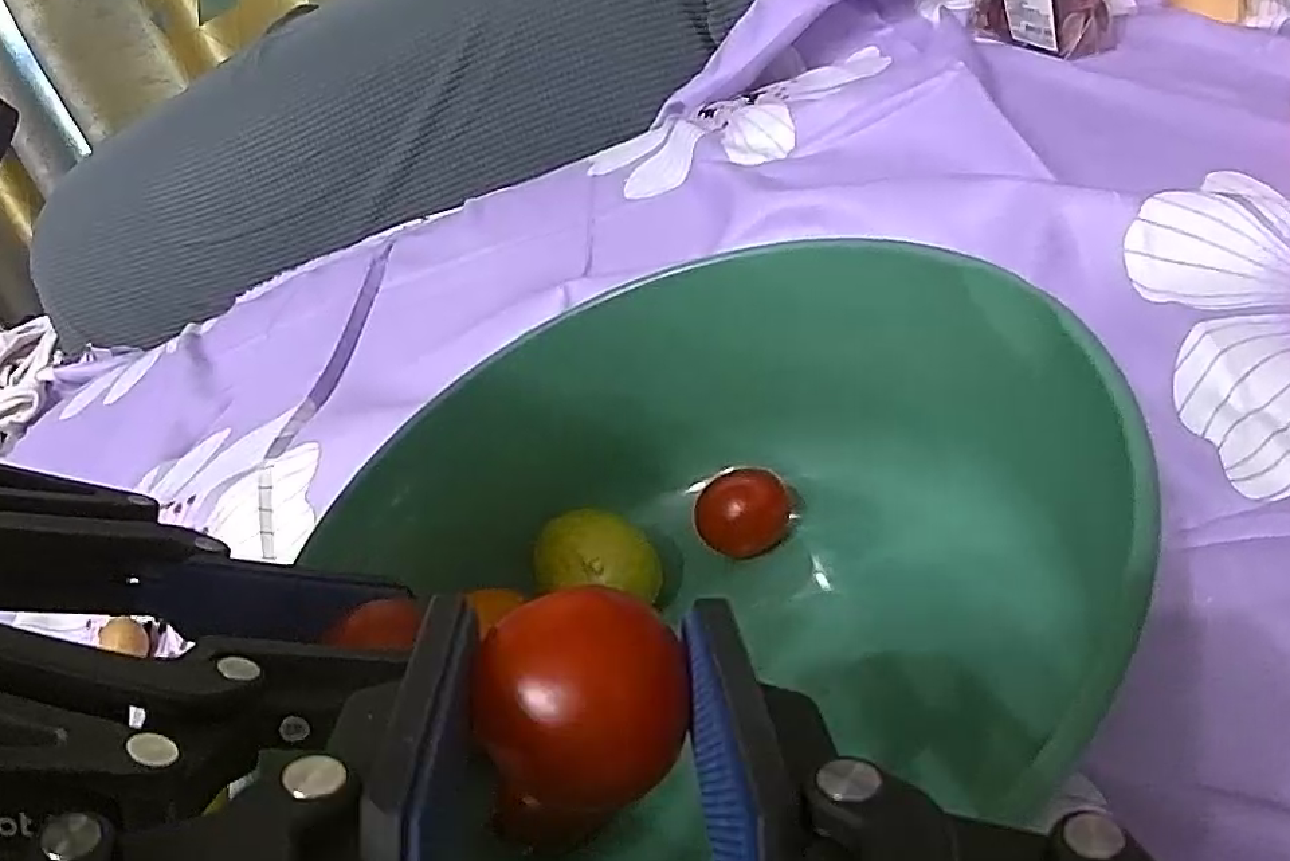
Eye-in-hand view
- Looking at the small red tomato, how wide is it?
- 30 millimetres, roughly.
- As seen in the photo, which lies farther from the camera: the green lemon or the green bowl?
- Farther: the green lemon
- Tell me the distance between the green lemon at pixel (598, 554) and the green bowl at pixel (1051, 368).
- They're about 133 millimetres apart.
